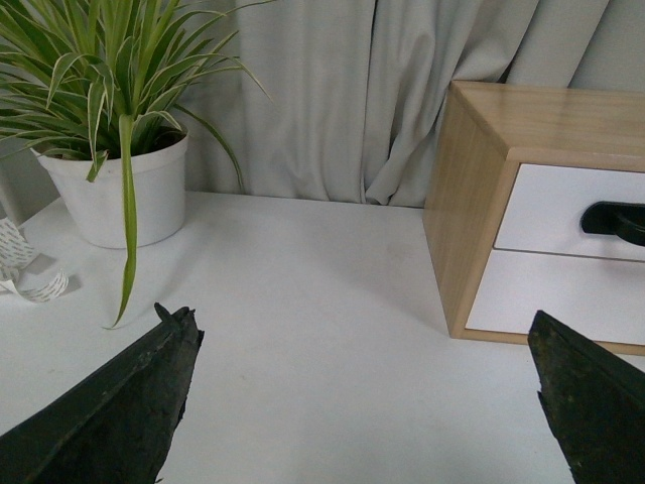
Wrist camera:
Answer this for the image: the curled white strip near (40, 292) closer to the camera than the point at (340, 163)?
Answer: yes
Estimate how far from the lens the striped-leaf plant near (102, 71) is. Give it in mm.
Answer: 331mm
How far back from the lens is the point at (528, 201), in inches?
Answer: 12.6in
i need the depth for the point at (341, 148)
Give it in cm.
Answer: 60.1cm
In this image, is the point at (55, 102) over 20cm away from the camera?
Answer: yes
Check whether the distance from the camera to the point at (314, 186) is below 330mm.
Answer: no
